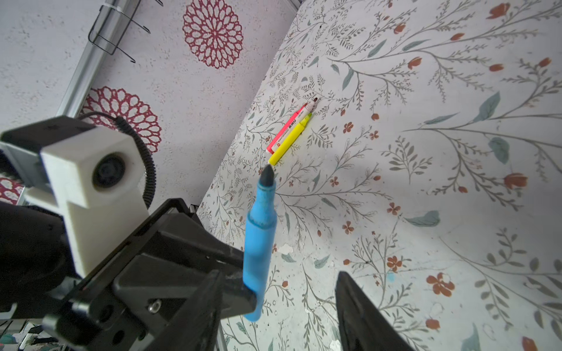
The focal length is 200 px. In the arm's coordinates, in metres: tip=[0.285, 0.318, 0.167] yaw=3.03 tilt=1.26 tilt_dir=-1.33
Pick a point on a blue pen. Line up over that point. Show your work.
Blue pen: pixel (260, 221)
Where the gripper would land: (399, 301)
Gap right in the picture ≈ 0.013 m, after correcting for the viewing angle (in raw pixels, the point is left of the landing spot)
Gap up in the picture ≈ 0.019 m
Picture right, in the arm's axes = (cos(yaw), sin(yaw)) = (cos(3.03), sin(3.03)) = (-0.994, 0.111)
Picture up, in the arm's axes = (-sin(yaw), cos(yaw)) = (-0.111, -0.994)
Move = gap right · picture right + gap up · picture up = 0.013 · (-0.994, 0.111) + 0.019 · (-0.111, -0.994) = (-0.015, -0.017) m
New position = tip + move = (0.285, 0.318) + (-0.015, -0.017) = (0.270, 0.301) m
Distance to move = √((-0.015)² + (-0.017)²) = 0.023 m
Lined up before moving (within 0.02 m)? 0.023 ≥ 0.02, so no
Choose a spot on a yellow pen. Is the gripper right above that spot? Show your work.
Yellow pen: pixel (299, 127)
Where the gripper would land: (399, 301)
Gap right in the picture ≈ -0.074 m
Gap up in the picture ≈ 0.259 m
Picture right, in the arm's axes = (cos(yaw), sin(yaw)) = (cos(3.03), sin(3.03)) = (-0.994, 0.111)
Picture up, in the arm's axes = (-sin(yaw), cos(yaw)) = (-0.111, -0.994)
Move = gap right · picture right + gap up · picture up = -0.074 · (-0.994, 0.111) + 0.259 · (-0.111, -0.994) = (0.045, -0.266) m
New position = tip + move = (0.285, 0.318) + (0.045, -0.266) = (0.330, 0.052) m
Distance to move = √(0.045² + (-0.266)²) = 0.270 m
Lined up (within 0.02 m)? 0.270 ≥ 0.02, so no
